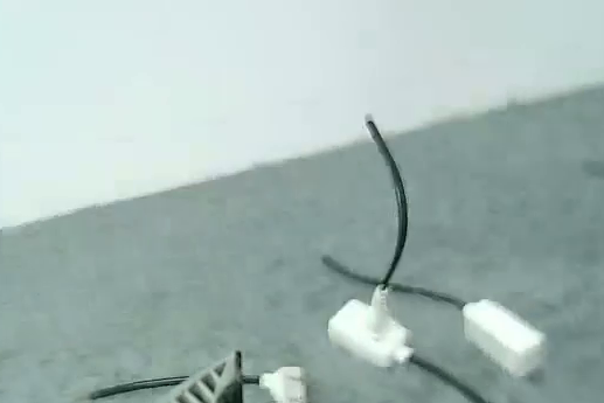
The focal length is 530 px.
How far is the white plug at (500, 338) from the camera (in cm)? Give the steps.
Real span: about 3.2 cm
Edge pixels: (489, 355), (516, 315)
Span in the image = sqrt((516 - 489)^2 + (355 - 315)^2) = 48 px
Depth = focal length * real span / span in the image = 530 * 3.2 / 48 = 35.3 cm
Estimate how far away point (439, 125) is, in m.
0.616
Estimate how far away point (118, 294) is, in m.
0.452
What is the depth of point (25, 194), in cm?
54.1
